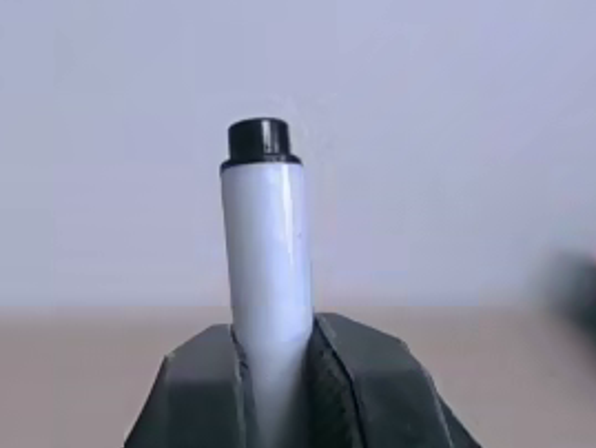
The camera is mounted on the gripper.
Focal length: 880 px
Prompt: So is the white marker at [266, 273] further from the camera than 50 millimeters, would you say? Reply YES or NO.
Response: YES

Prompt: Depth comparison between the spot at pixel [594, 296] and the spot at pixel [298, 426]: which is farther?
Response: the spot at pixel [594, 296]

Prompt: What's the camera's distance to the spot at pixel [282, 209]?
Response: 95 millimeters

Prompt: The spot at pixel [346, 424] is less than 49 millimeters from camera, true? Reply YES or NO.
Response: NO

